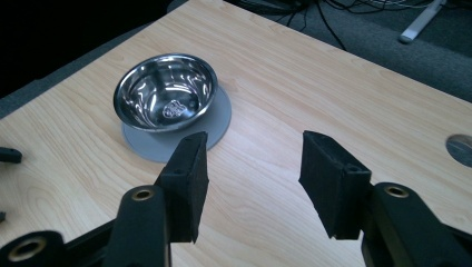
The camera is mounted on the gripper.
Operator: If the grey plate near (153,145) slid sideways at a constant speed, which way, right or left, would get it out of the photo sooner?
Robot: Left.
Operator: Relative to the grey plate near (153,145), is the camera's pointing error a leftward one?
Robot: No.
